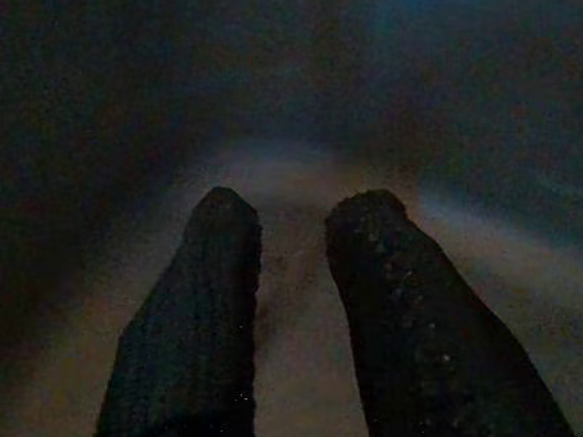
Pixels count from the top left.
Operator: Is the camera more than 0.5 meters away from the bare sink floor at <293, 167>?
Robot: no
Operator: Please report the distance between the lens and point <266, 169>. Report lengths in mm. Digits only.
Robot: 327
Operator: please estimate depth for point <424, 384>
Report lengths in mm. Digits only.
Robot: 63
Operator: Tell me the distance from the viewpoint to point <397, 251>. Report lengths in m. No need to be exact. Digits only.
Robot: 0.08
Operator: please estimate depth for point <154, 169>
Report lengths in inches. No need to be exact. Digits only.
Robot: 11
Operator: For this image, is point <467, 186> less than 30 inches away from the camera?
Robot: yes
